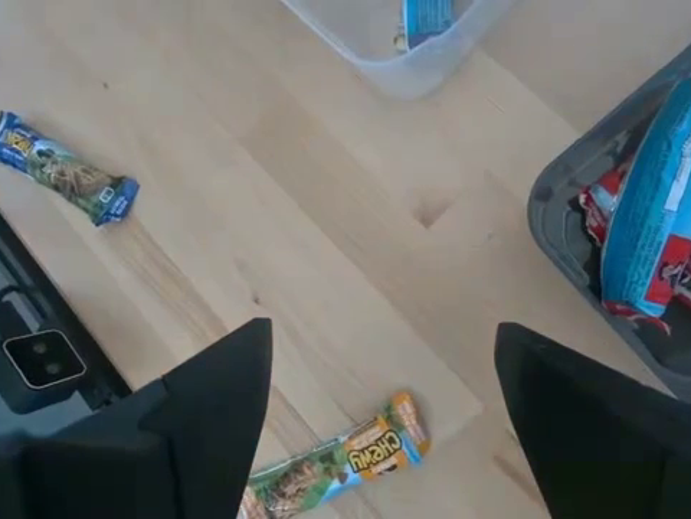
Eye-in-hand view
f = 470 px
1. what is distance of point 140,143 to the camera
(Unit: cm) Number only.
33.6
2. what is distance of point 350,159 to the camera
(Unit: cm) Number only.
28.9
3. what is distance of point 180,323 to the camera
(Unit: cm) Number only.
33.1
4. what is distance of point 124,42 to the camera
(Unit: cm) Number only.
33.6
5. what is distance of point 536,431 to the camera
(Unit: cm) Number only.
8.9
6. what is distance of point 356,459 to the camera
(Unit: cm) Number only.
27.5
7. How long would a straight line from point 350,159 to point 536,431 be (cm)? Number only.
22.4
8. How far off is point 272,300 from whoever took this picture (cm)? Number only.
30.9
